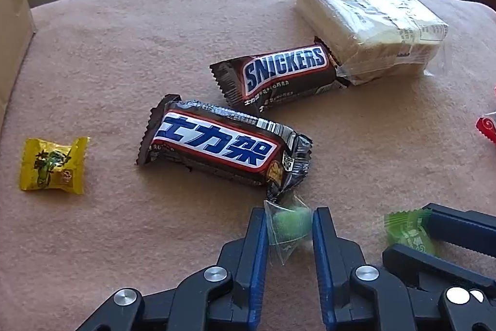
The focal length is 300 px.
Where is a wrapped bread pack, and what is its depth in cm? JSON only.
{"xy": [369, 24], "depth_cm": 16.7}
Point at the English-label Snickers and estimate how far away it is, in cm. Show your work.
Location: (282, 75)
Opposite edges: (270, 52), (281, 101)
Size in pixels = √((281 − 270)² + (101 − 52)²) = 50 px
Physical size ≈ 2.8 cm
Depth = focal length × physical size ÷ size in pixels = 300 × 2.8 ÷ 50 = 16.8 cm
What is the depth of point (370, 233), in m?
0.134
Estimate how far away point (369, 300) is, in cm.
7.1
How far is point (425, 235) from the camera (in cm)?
13.2
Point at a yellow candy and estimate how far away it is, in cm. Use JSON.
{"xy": [52, 165], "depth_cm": 11.0}
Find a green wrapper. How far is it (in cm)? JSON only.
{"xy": [408, 233], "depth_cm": 13.1}
